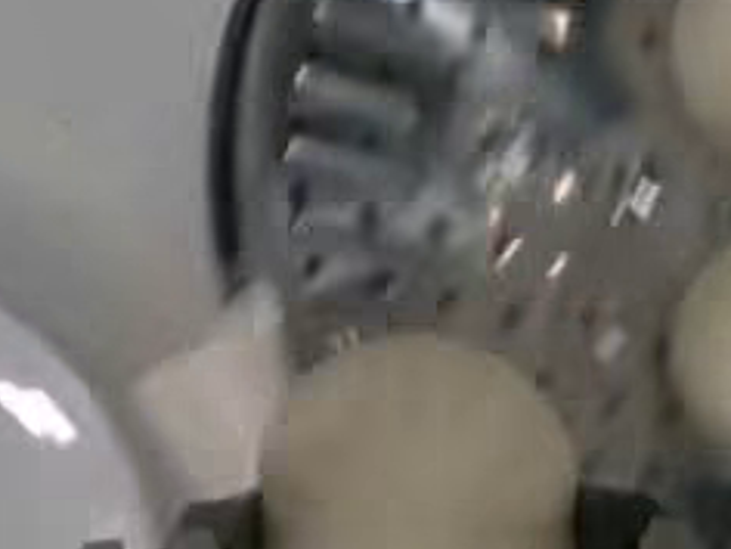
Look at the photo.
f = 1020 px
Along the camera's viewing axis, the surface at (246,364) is 11.3in out.
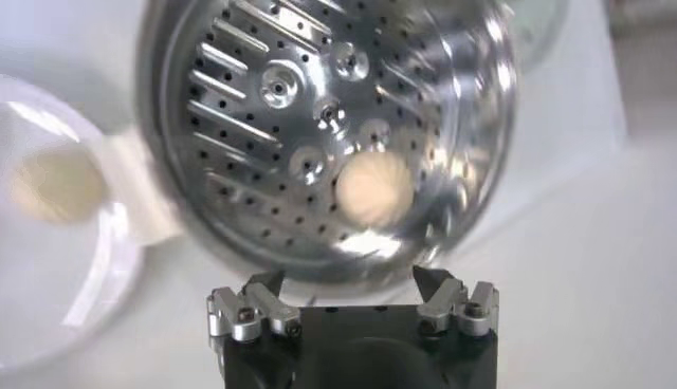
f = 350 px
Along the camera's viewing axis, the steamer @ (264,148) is 12.3in out.
